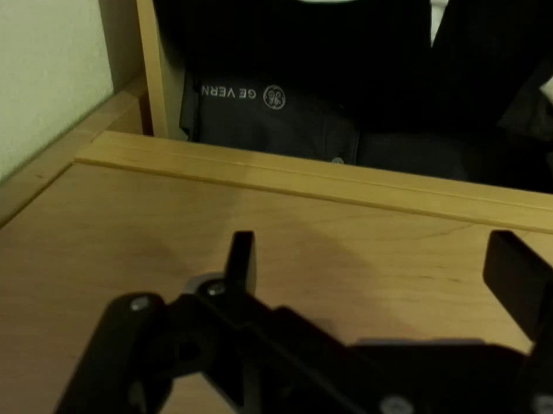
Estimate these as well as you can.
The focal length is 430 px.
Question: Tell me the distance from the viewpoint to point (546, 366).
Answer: Somewhere near 7.7 centimeters.

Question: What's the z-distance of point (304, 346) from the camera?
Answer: I'd estimate 8.6 centimeters.

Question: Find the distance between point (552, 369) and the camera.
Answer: 7.6 centimeters from the camera.

